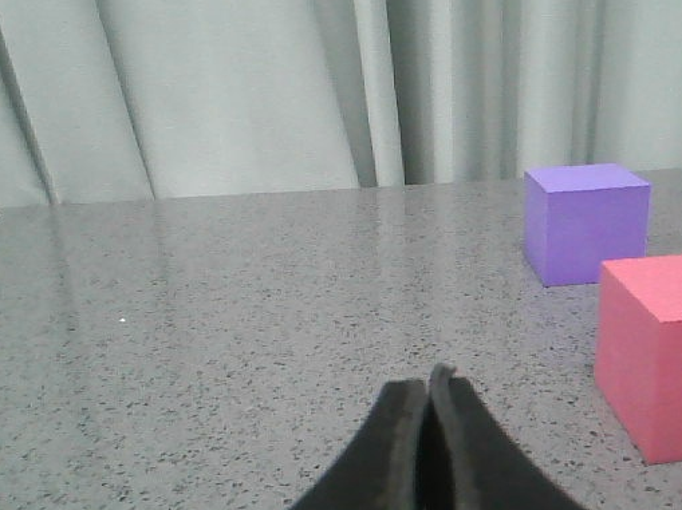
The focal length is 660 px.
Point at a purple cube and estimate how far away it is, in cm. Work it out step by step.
Pixel: (586, 212)
Edge pixels: (525, 224), (646, 224)
Size in the image = 646 - 525 = 121 px
Physical size ~ 7.4 cm
Distance = focal length * physical size / size in the image = 660 * 7.4 / 121 = 40.4 cm
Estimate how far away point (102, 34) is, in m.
0.581
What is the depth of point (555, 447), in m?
0.254
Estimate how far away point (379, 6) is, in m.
0.595
